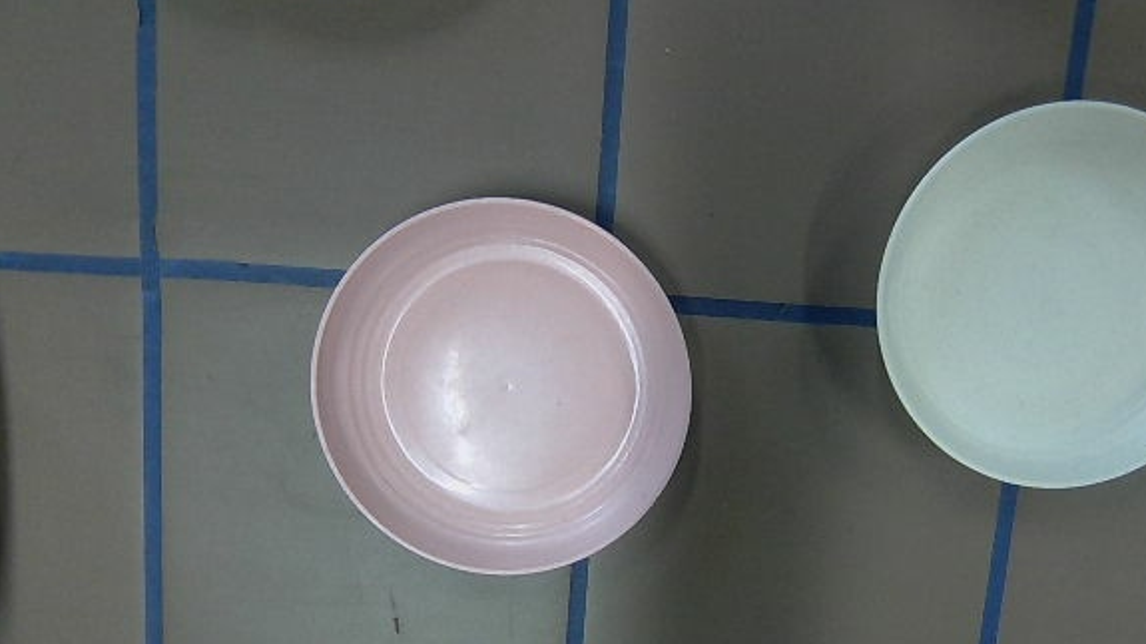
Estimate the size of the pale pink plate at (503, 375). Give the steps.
Real size ~ 20.3 cm
Opposite edges: (311, 386), (688, 386)
Size in pixels = 688 - 311 = 377 px
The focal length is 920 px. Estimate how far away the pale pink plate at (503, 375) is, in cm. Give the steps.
Depth = focal length * real size / size in pixels = 920 * 20.3 / 377 = 49.5 cm
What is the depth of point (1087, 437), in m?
0.515
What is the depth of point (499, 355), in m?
0.508
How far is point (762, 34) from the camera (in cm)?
48.4
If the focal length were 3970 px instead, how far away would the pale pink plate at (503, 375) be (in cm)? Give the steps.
Depth = focal length * real size / size in pixels = 3970 * 20.3 / 377 = 213.8 cm
